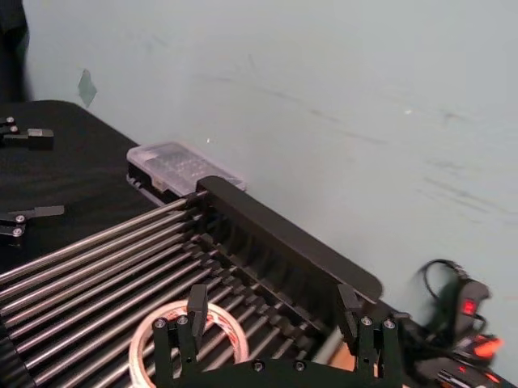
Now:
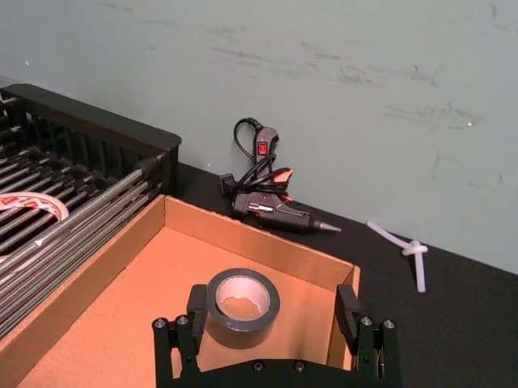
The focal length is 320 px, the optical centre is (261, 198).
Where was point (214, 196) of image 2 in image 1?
hidden
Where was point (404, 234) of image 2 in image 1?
out of view
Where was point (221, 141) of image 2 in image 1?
[400, 270]
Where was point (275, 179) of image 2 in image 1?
[479, 351]
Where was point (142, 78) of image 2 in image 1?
[324, 184]
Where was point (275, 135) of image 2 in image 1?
[485, 293]
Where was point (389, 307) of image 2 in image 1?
out of view
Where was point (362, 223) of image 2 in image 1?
out of view
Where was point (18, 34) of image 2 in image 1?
[210, 117]
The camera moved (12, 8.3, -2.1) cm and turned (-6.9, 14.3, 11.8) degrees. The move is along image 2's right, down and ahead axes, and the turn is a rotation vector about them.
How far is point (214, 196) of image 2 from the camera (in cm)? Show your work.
Match in image 1: hidden, so can't triangulate
Depth by eye ≈ 39.5 cm
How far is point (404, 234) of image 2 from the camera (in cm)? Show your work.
Match in image 1: out of view, so can't triangulate
Depth by eye ≈ 38.3 cm
